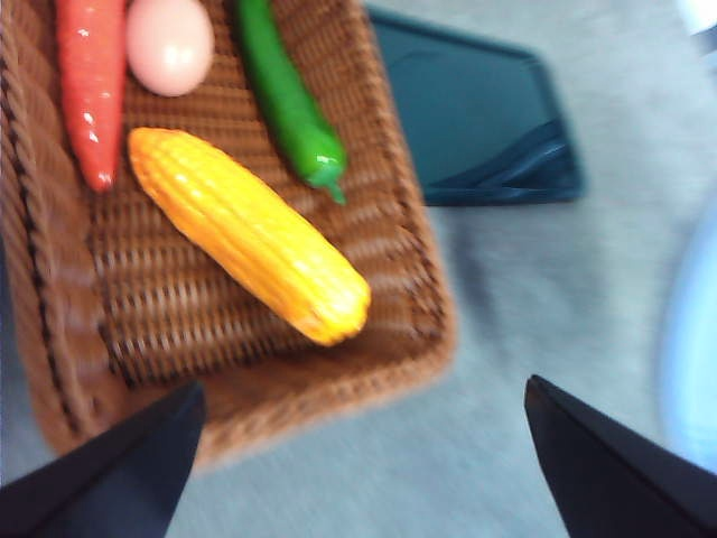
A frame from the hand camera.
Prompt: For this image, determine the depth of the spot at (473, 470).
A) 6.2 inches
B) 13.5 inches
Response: B

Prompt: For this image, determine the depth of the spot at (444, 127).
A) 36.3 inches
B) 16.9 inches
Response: B

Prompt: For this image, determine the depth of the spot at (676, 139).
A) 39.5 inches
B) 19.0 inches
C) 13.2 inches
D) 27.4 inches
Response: D

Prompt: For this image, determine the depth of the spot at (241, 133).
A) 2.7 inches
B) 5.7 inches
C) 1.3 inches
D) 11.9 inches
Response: D

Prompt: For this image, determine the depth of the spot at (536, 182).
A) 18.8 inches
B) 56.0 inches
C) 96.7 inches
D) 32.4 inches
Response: A

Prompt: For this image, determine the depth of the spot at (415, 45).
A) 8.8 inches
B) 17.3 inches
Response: B

